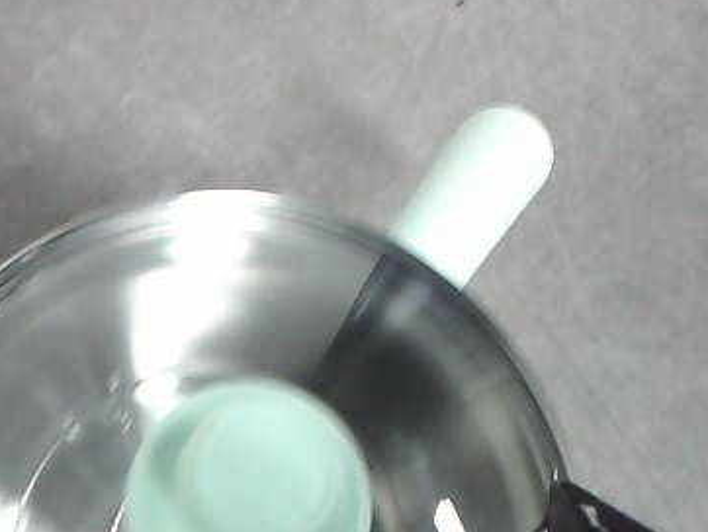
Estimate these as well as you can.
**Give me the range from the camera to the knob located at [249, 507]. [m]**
Around 0.15 metres.

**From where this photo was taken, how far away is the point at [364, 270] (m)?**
Around 0.23 metres.

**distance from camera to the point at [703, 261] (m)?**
Around 0.43 metres.

